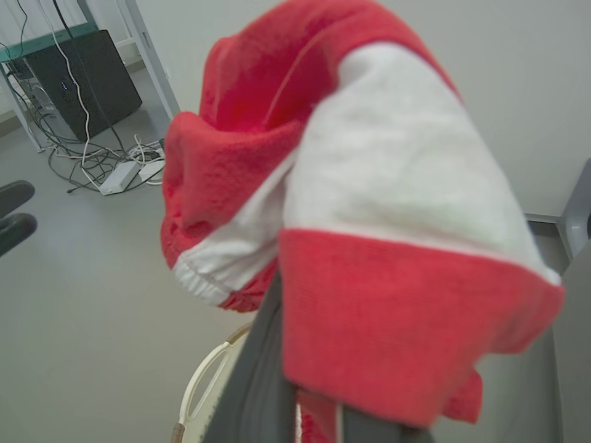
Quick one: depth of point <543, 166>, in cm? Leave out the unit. 55.0
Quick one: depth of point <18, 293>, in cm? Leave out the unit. 88.6
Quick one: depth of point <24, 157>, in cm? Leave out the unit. 167.1
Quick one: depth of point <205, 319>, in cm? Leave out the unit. 69.5
